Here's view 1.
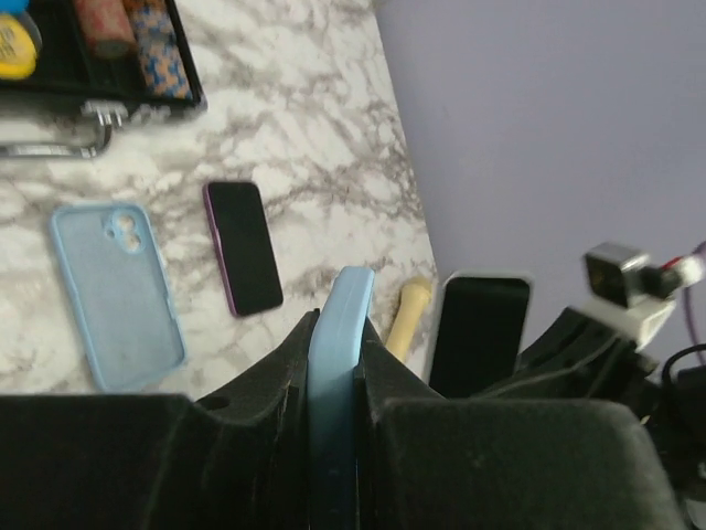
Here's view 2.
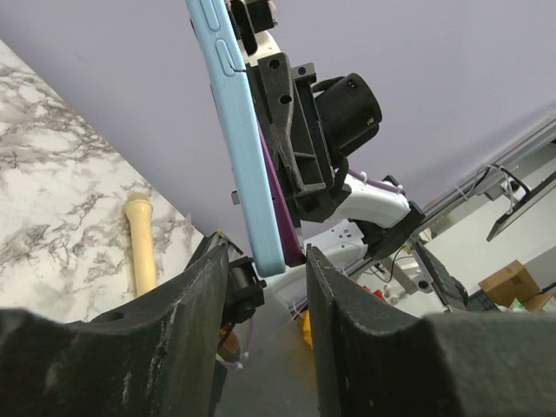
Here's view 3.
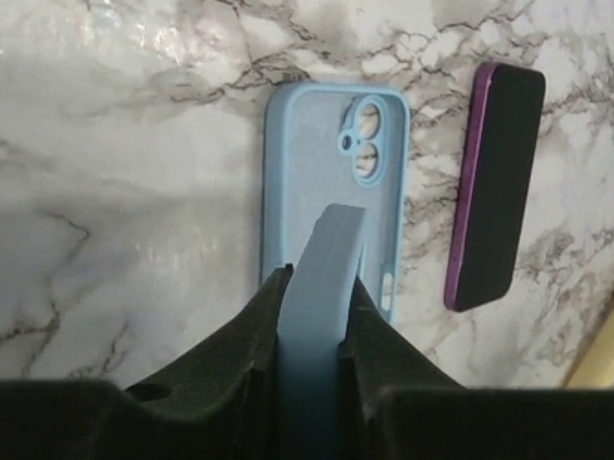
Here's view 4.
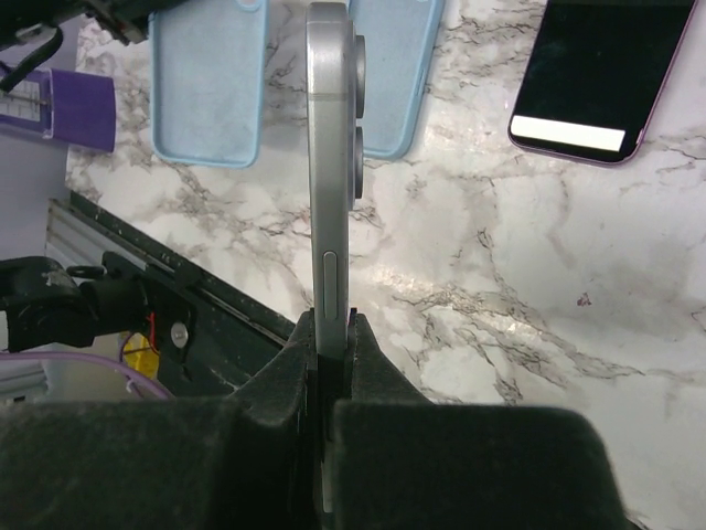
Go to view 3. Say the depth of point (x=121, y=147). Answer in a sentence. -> The range from the camera to point (x=121, y=147) is 18.5 centimeters.
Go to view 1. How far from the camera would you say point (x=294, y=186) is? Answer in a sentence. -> Point (x=294, y=186) is at a depth of 55.3 centimeters.
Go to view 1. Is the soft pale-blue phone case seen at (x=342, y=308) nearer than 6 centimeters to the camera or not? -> No
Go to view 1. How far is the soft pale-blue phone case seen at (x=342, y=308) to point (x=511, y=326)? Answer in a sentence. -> The direct distance between the soft pale-blue phone case seen at (x=342, y=308) and point (x=511, y=326) works out to 20.0 centimeters.
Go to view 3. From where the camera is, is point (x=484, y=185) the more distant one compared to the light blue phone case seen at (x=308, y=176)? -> Yes
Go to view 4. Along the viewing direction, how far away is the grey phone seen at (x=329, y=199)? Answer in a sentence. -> The photo places the grey phone seen at (x=329, y=199) at a depth of 8.9 centimeters.
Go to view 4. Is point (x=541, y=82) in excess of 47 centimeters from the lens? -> No
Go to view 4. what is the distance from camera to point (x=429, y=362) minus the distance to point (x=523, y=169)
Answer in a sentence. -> The depth offset of point (x=429, y=362) relative to point (x=523, y=169) is 4.4 centimeters.
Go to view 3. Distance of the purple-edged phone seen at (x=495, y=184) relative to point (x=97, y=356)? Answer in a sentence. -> The segment joining point (x=97, y=356) and the purple-edged phone seen at (x=495, y=184) has a length of 23.7 centimeters.
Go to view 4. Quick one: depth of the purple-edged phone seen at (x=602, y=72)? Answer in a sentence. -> The purple-edged phone seen at (x=602, y=72) sits 22.8 centimeters from the camera.
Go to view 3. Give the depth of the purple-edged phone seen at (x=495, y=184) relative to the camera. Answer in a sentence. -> The camera sees the purple-edged phone seen at (x=495, y=184) at a depth of 33.7 centimeters.
